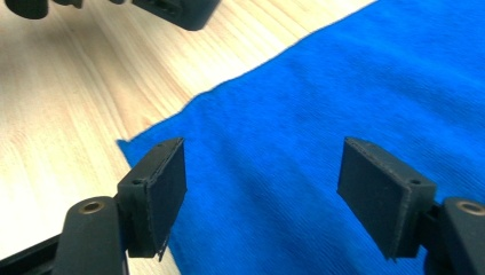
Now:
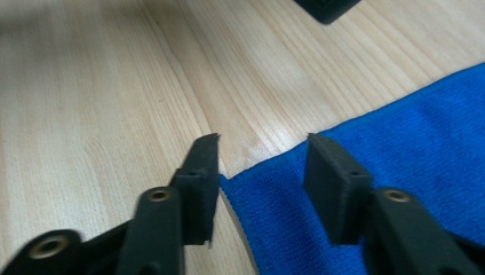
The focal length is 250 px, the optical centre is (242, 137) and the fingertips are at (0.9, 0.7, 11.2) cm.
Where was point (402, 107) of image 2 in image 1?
[272, 64]
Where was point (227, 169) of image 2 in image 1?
[129, 135]
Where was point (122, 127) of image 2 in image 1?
[43, 118]
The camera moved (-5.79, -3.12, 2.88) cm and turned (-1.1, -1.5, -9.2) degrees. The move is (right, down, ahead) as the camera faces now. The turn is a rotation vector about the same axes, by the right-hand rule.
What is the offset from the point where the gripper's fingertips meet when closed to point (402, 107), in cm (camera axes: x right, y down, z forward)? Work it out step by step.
In image 1: (272, 64)
Lens distortion: small
With the camera's turn undone = (272, 64) rotated by (1.1, 1.5, 9.2) degrees = (291, 65)
Parallax in x = 291 − 402 = -111 px
Pixels from centre = 291 − 242 = 49 px
Depth = (focal length × move right − pixels from centre × move ahead) / parallax = (250 × (-5.79) − 49 × 2.88) / (-111) = (-1447.5 − 141.12) / (-111) = -1588.62 / (-111) = 14.3 cm
Right of the camera = (x − centre x) × depth / focal length = (402 − 242) × 14.3 / 250 = 9.2 cm
Down from the camera = (y − centre y) × depth / focal length = (107 − 137) × 14.3 / 250 = -1.7 cm
Offset = (right, down, depth) − fingertips = (9.2, -1.7, 14.3) − (0.9, 0.7, 11.2) = (8.3, -2.4, 3.1) cm
Between the fingers? no
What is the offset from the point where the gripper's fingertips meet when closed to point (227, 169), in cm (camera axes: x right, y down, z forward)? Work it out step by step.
In image 1: (129, 135)
Lens distortion: small
With the camera's turn undone = (129, 135) rotated by (1.1, 1.5, 9.2) degrees = (139, 113)
Parallax in x = 139 − 227 = -88 px
Pixels from centre = 139 − 242 = -103 px
Depth = (focal length × move right − pixels from centre × move ahead) / parallax = (250 × (-5.79) − (-103) × 2.88) / (-88) = (-1447.5 − (-296.64)) / (-88) = -1150.86 / (-88) = 13.1 cm
Right of the camera = (x − centre x) × depth / focal length = (227 − 242) × 13.1 / 250 = -0.8 cm
Down from the camera = (y − centre y) × depth / focal length = (169 − 137) × 13.1 / 250 = 1.7 cm
Offset = (right, down, depth) − fingertips = (-0.8, 1.7, 13.1) − (0.9, 0.7, 11.2) = (-1.7, 1.0, 1.9) cm
Between the fingers? maybe
